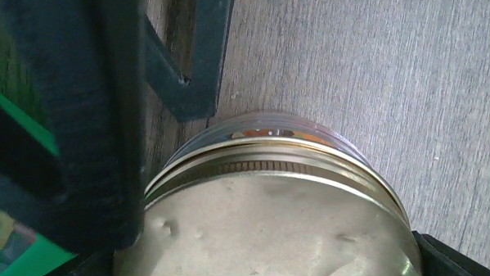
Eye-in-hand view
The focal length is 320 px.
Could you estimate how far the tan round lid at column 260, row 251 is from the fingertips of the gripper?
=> ~2.4 centimetres.
